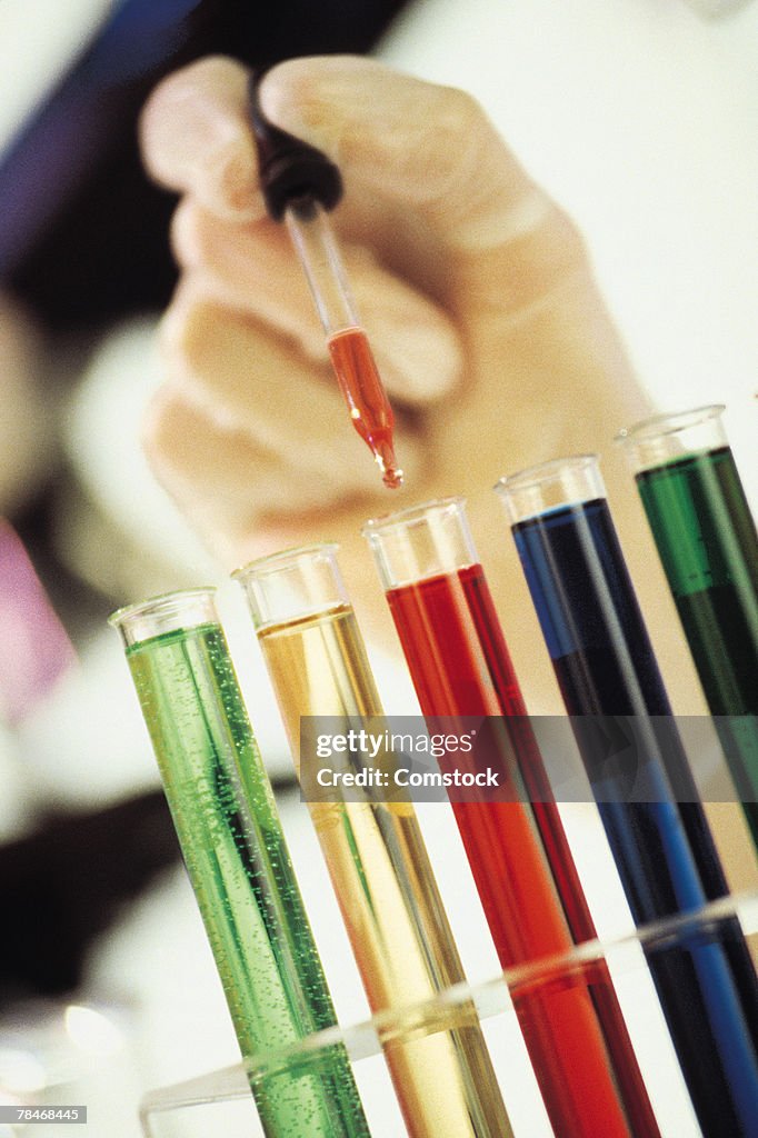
viewer distance to the test tube rim seen at <668, 423> - 245 mm
the test tube rim seen at <668, 423> maximum length - 19 mm
